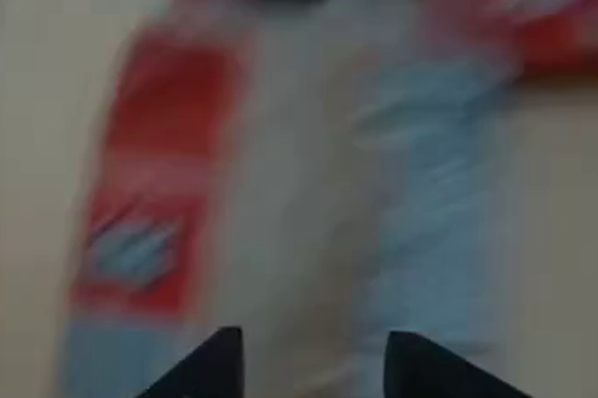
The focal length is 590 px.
1. Estimate the distance between the fingertips and the bag at x=317, y=199. Reply in plain English.
My estimate: 61 mm.
